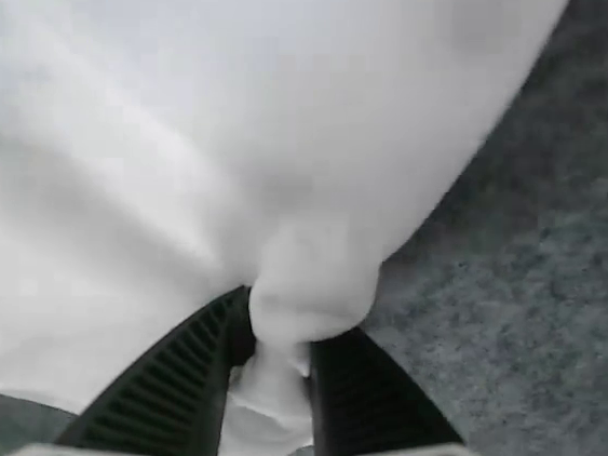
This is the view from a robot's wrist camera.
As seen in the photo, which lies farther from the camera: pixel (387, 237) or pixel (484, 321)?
Pixel (484, 321).
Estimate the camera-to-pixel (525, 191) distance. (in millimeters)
Roughly 112 millimeters.
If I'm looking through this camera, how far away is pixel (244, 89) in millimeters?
Roughly 97 millimeters.
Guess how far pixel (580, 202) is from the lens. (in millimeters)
Roughly 114 millimeters.
